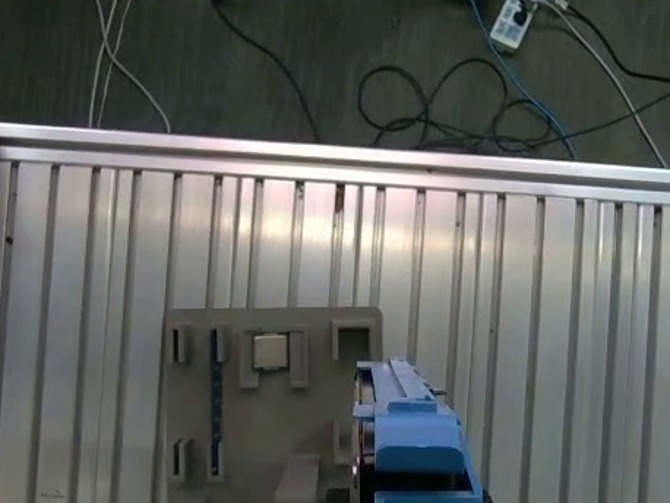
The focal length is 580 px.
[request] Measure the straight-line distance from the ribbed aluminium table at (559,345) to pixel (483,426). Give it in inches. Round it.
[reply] 4 inches
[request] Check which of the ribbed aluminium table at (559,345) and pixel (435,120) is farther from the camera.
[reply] pixel (435,120)
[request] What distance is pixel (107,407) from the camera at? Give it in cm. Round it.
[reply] 56 centimetres
